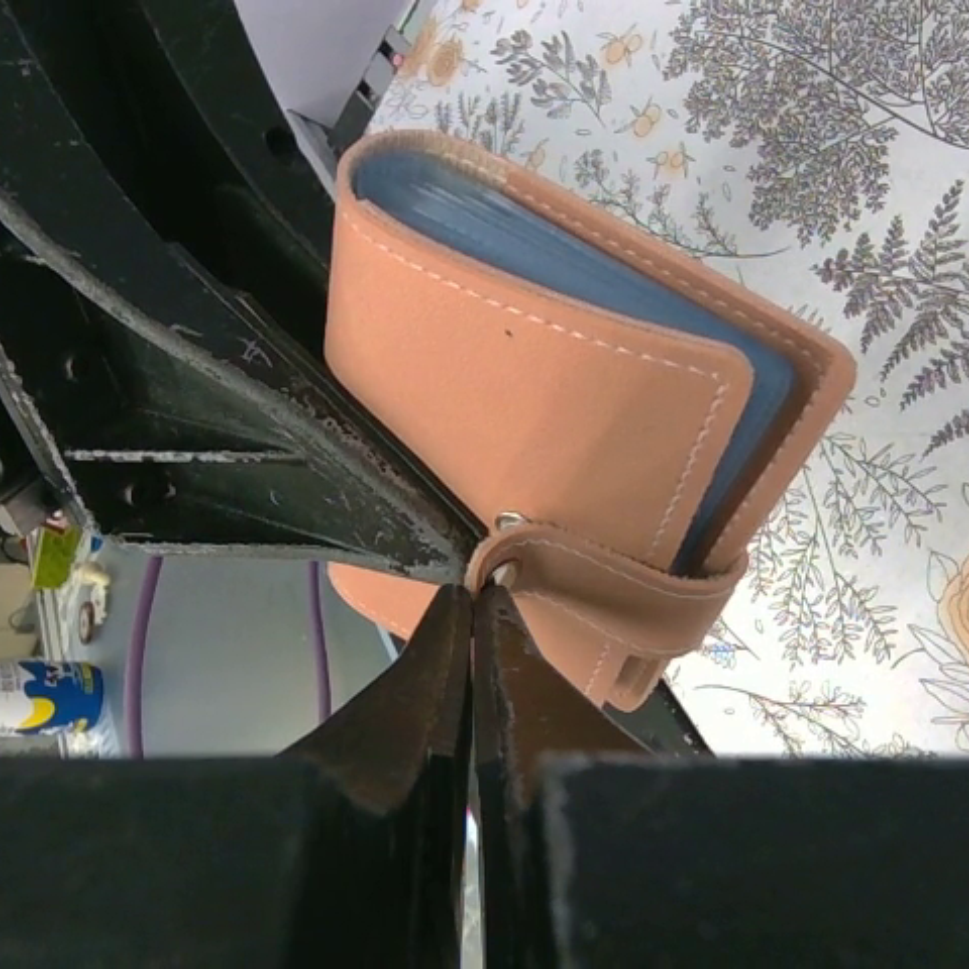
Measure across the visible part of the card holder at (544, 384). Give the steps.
True size ≈ 7.6 cm
Edges: (330, 293), (750, 542)
Size in pixels = √((750 − 330)² + (542 − 293)²) = 488 px
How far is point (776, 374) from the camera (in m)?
0.118
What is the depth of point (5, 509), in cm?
17.2
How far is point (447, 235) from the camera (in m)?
0.122
